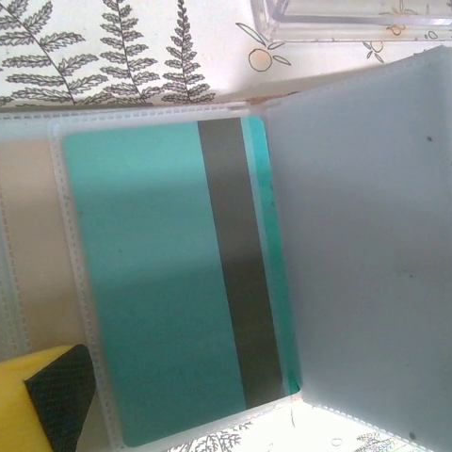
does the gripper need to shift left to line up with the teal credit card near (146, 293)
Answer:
yes
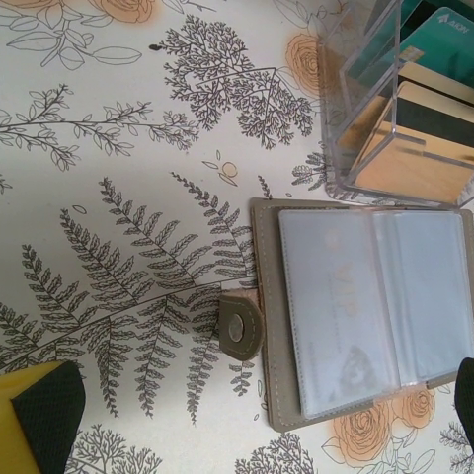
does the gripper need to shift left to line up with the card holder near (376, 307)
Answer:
no
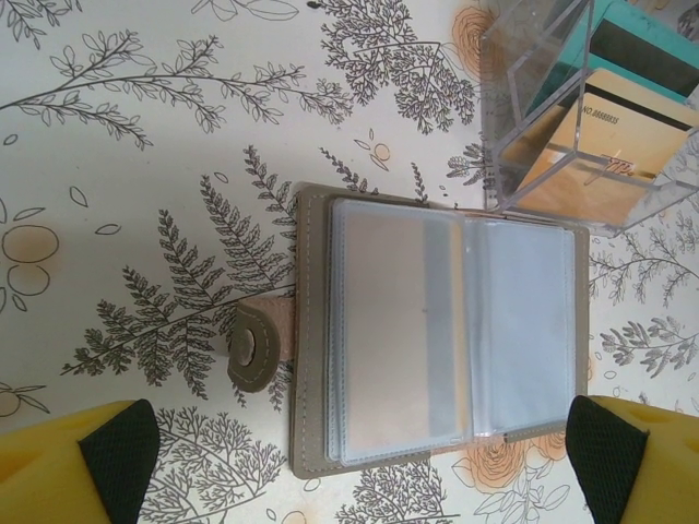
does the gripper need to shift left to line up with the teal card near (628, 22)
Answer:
no
